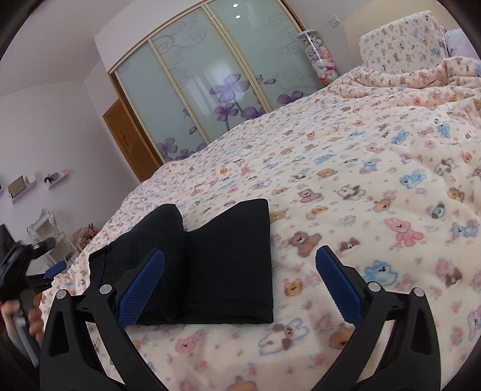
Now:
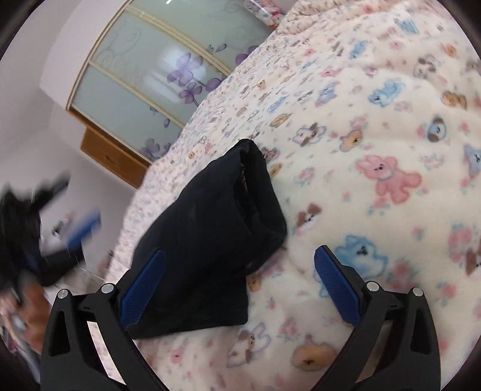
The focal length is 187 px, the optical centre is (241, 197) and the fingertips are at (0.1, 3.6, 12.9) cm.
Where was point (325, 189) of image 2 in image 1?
[362, 231]
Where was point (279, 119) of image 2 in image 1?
[326, 172]
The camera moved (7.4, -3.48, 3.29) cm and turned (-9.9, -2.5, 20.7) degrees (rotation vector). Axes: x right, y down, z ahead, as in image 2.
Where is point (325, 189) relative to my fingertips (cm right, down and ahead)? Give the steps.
In image 1: (362, 231)
Lens distortion: too large to triangulate
Depth ≈ 12.9 cm
Right of the camera ≈ 6.3 cm
Down from the camera ≈ -0.6 cm
From the fingertips = (right, down, depth) − fingertips = (6.3, -0.6, 12.9) − (0.1, 3.6, 12.9) = (6.2, -4.2, 0.0) cm
Between the fingers? no
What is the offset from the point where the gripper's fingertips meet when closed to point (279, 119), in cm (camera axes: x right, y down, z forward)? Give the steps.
In image 1: (326, 172)
Lens distortion: too large to triangulate
Depth ≈ 25.6 cm
Right of the camera ≈ 5.6 cm
Down from the camera ≈ -11.5 cm
From the fingertips = (right, down, depth) − fingertips = (5.6, -11.5, 25.6) − (0.1, 3.6, 12.9) = (5.5, -15.1, 12.7) cm
Between the fingers? no
